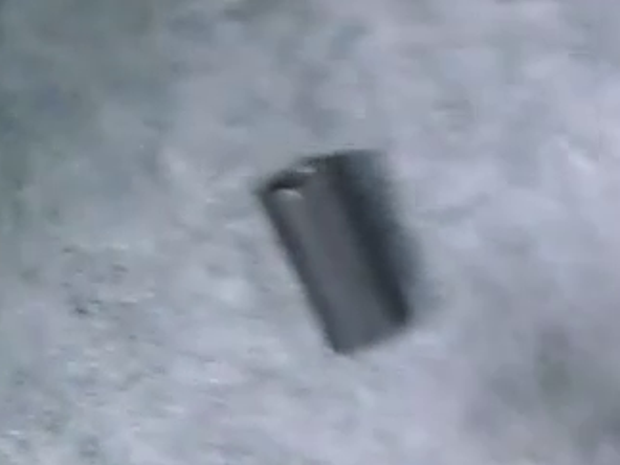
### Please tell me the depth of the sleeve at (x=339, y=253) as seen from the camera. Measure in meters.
Approximately 0.169 meters.

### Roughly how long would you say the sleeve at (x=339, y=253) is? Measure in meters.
Approximately 0.039 meters.

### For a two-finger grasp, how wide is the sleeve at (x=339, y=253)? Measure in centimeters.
Approximately 2.3 centimeters.

